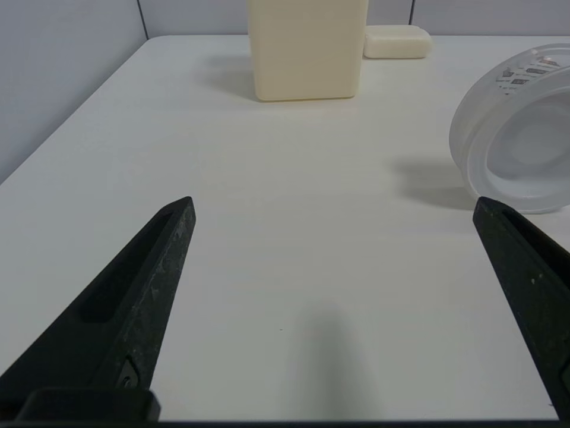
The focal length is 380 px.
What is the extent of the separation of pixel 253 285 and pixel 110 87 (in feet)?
1.136

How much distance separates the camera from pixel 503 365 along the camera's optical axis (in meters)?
0.188

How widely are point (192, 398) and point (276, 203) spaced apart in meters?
0.146

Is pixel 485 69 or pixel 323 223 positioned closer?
pixel 323 223

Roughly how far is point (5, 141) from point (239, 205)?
214 mm

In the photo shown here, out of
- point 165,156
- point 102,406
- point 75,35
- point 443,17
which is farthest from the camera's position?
point 443,17

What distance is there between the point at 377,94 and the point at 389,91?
0.060 feet

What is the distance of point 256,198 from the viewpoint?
0.957 feet

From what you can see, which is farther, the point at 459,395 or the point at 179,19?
the point at 179,19

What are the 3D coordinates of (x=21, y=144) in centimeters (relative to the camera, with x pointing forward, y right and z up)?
(35.1, -23.5, 6.2)

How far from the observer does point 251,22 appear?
14.09 inches

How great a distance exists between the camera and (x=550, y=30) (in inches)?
21.75

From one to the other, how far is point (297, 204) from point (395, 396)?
0.148 metres

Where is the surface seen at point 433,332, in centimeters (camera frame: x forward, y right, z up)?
(20.3, 8.1, -6.4)

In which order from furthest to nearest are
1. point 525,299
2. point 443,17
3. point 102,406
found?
point 443,17 → point 525,299 → point 102,406

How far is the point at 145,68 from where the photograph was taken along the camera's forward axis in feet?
1.631

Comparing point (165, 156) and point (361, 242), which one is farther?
point (165, 156)

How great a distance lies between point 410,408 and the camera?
0.575 feet

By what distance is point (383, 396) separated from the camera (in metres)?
0.180

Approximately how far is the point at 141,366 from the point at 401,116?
1.170 ft

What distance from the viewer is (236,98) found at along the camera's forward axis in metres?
0.424

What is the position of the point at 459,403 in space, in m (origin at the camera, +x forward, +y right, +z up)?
(0.176, 0.083, -0.090)

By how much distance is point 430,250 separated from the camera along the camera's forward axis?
24.6cm
